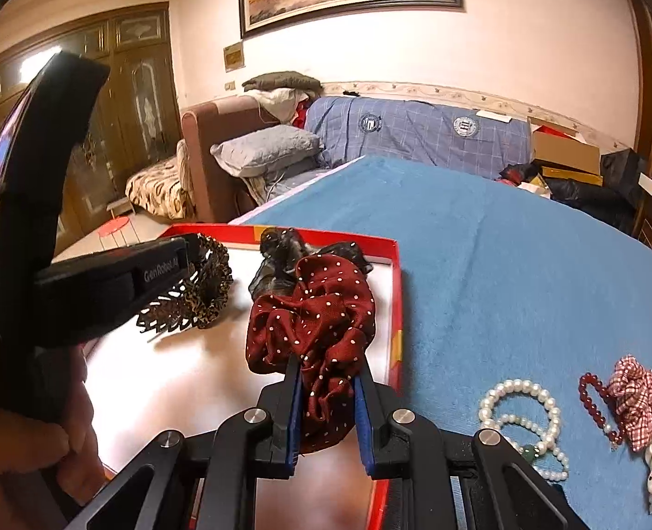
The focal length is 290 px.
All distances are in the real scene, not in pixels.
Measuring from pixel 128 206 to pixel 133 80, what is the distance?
64.00 inches

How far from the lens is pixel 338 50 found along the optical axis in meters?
1.680

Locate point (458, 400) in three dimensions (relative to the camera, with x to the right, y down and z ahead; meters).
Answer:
(0.090, 0.089, 0.161)

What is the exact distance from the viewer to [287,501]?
11.1 centimetres

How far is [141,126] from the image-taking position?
2.679 meters

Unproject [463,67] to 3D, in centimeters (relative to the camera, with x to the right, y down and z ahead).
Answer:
(84.4, -124.4, 129.3)

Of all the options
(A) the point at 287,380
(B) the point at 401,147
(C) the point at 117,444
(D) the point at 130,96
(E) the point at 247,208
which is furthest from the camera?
(D) the point at 130,96

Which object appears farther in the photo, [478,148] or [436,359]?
[478,148]

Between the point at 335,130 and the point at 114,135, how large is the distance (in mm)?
2737

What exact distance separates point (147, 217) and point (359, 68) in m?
2.388

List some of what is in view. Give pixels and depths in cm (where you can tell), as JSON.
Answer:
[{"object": "dark red polka-dot scrunchie", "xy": [321, 315], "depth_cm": 11.2}, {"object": "red checked scrunchie", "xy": [638, 400]}, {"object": "red bead bracelet", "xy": [592, 396]}, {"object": "blue cover", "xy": [515, 268], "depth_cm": 27.4}]

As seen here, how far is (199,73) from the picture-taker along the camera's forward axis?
8.373 feet

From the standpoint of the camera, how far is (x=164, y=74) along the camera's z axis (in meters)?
2.596

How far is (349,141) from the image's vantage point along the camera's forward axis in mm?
1684

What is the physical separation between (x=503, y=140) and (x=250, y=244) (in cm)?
150.1

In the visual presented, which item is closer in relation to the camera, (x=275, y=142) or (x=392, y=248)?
(x=392, y=248)

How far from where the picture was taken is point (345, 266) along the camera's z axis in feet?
0.466

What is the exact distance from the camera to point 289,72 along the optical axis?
1767mm
